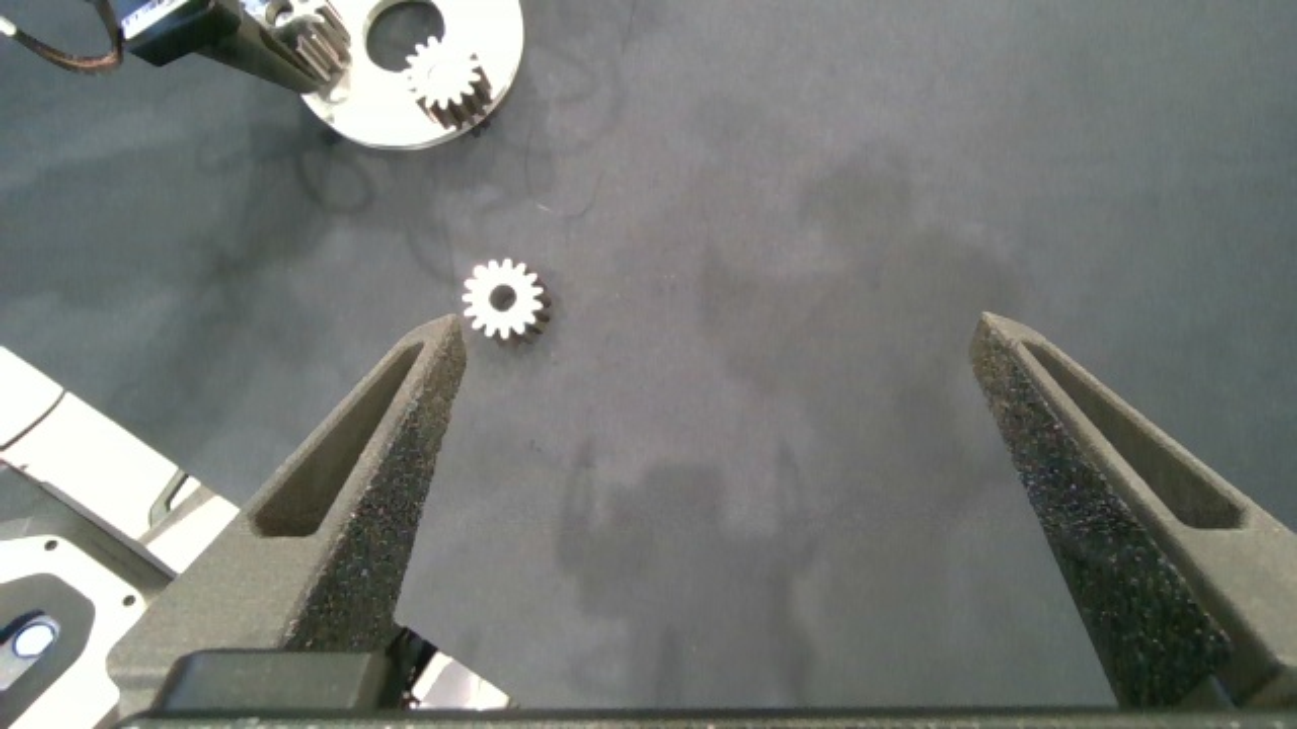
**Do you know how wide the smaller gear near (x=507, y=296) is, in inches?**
1.7 in

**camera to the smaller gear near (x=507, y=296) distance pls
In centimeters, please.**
35.5 cm

